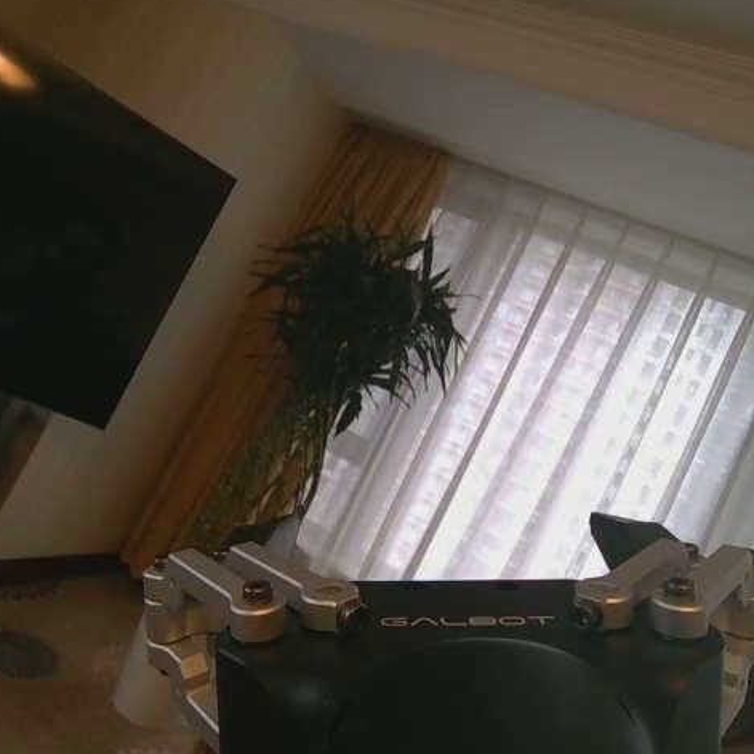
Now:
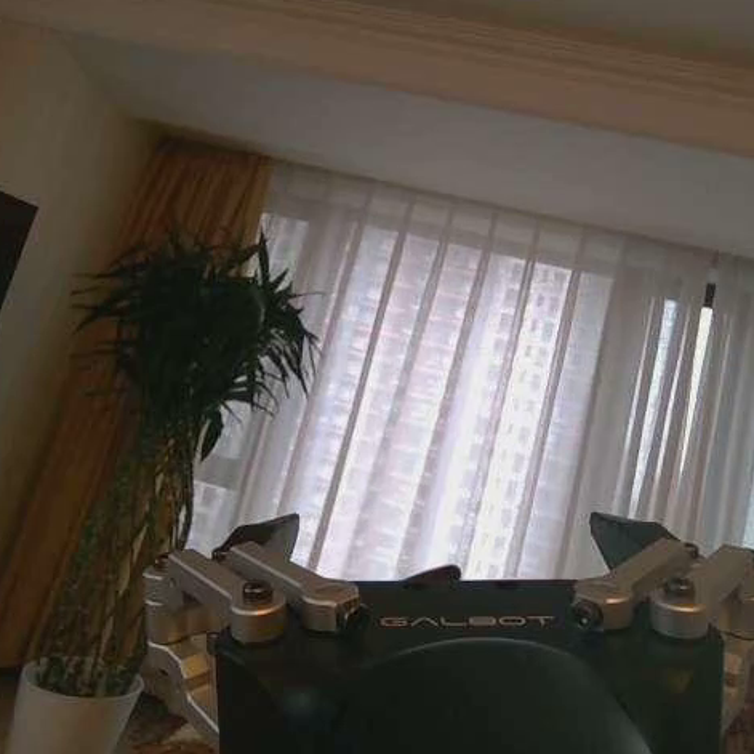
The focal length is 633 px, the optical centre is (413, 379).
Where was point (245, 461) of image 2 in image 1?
[375, 442]
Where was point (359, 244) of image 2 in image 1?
[523, 250]
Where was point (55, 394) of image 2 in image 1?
[220, 348]
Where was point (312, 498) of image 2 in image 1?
[433, 486]
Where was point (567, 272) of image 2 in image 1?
[740, 313]
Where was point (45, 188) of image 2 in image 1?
[246, 162]
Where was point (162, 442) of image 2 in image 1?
[304, 412]
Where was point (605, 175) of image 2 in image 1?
out of view
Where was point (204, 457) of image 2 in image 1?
[338, 432]
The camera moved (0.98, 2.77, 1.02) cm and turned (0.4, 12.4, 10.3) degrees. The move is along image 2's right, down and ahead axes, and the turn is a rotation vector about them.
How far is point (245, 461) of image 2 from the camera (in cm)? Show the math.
Same point in image 1: (375, 442)
Lens distortion: small
With the camera's turn undone = (375, 442) rotated by (-0.4, -12.4, -10.3) degrees = (247, 467)
Parallax in y = 467 - 461 = 6 px, too small to triangulate
Depth ≈ 264.1 cm
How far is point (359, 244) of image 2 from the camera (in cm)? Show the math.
Same point in image 1: (523, 250)
Lens distortion: small
With the camera's turn undone = (523, 250) rotated by (-0.4, -12.4, -10.3) degrees = (361, 251)
Parallax in y = 251 - 244 = 7 px, too small to triangulate
Depth ≈ 276.8 cm
